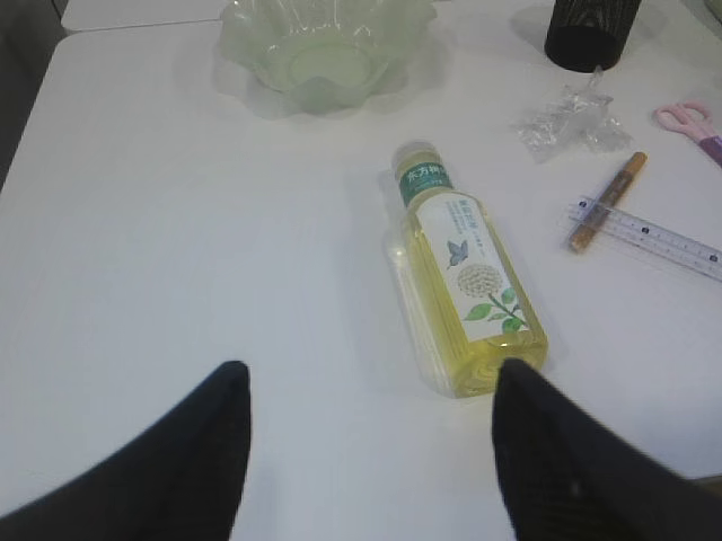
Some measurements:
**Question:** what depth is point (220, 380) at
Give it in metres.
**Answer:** I'd estimate 0.106 metres.

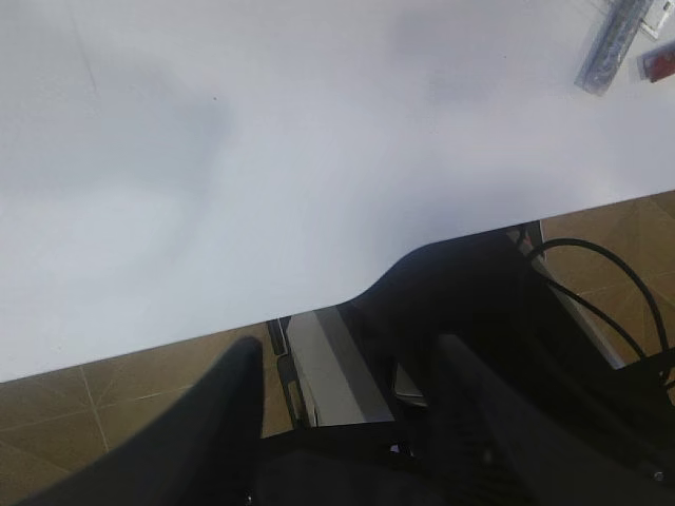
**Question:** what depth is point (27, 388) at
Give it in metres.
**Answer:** I'd estimate 1.093 metres.

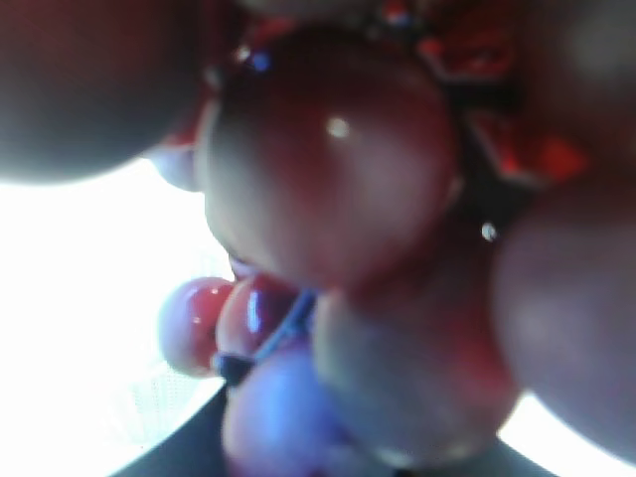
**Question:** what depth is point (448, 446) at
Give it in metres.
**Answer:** I'd estimate 0.061 metres.

